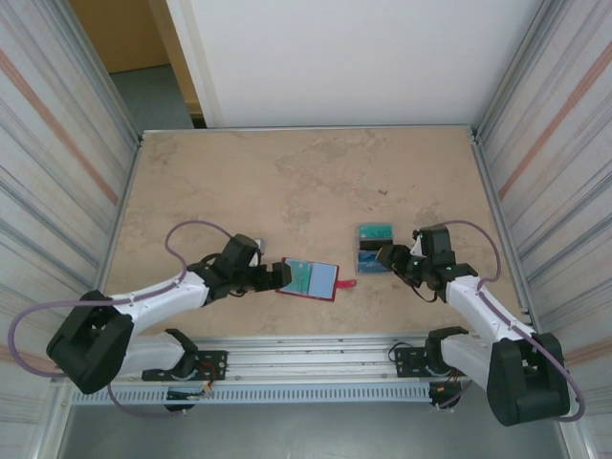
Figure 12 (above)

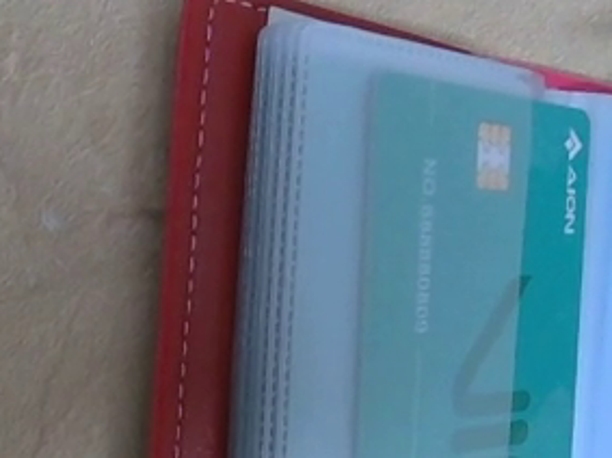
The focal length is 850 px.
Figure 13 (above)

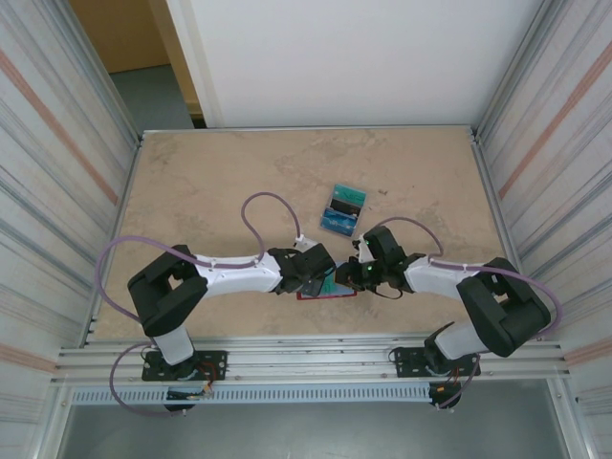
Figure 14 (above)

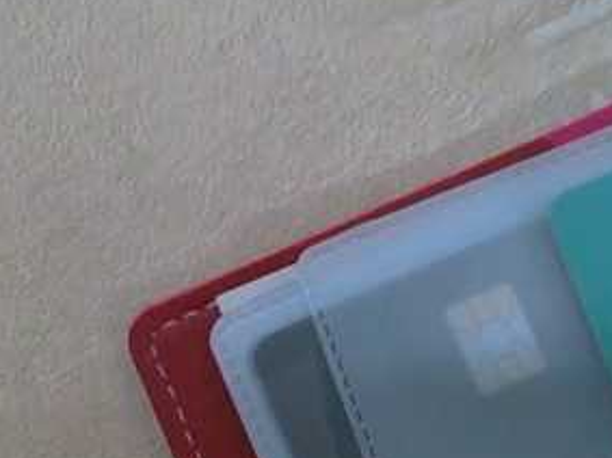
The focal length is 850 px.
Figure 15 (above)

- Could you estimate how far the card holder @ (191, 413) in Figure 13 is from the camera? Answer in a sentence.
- Looking through the camera, the card holder @ (191, 413) in Figure 13 is about 11.9 cm away.
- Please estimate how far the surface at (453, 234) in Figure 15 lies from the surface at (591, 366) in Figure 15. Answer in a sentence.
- The straight-line distance between the surface at (453, 234) in Figure 15 and the surface at (591, 366) in Figure 15 is 2.1 cm.
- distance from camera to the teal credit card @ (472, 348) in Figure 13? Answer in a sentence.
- The image puts the teal credit card @ (472, 348) in Figure 13 at a depth of 14.1 cm.
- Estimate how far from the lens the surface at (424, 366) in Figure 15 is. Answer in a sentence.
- The depth at the surface at (424, 366) in Figure 15 is 9.7 cm.
